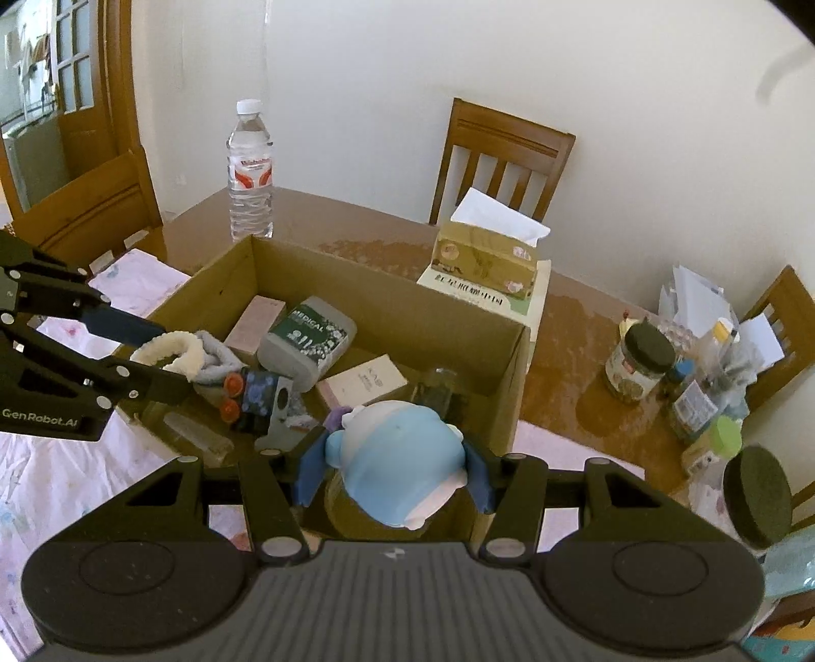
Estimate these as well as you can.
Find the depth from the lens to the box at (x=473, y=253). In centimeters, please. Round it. 46 cm, roughly.
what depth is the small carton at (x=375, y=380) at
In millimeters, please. Its depth is about 354 mm.
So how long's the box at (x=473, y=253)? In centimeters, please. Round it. Best guess, 13 cm.
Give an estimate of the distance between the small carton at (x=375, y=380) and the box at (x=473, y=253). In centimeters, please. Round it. Estimated: 21 cm.
